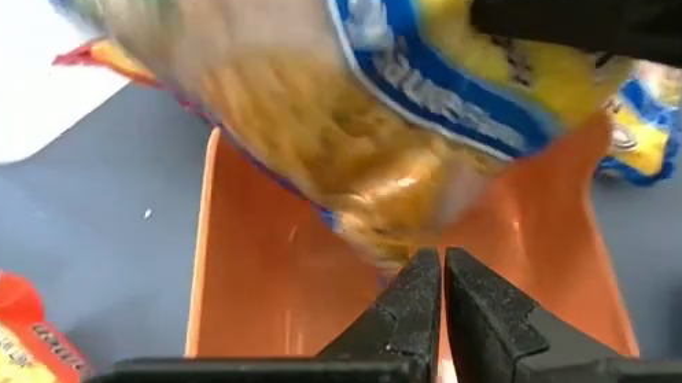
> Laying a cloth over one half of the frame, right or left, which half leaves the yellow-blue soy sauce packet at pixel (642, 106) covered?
right
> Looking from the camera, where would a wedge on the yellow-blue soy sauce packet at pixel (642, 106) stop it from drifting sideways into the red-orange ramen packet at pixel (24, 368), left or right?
left
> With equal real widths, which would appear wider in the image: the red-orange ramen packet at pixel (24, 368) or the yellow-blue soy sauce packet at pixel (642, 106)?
the red-orange ramen packet
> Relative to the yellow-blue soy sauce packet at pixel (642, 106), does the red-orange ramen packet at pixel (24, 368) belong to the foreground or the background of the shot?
the foreground
